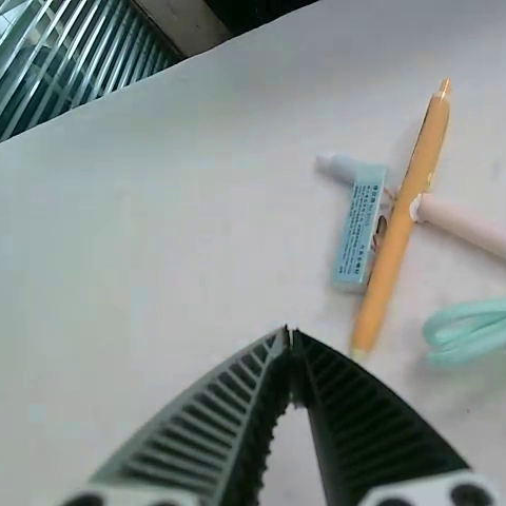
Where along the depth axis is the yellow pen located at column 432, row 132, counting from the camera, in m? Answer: Approximately 0.226m
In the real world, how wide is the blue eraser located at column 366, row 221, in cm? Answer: Approximately 1.8cm
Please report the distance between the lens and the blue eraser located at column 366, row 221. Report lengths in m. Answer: Approximately 0.210m
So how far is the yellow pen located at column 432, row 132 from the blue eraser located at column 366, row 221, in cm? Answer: Approximately 5.7cm
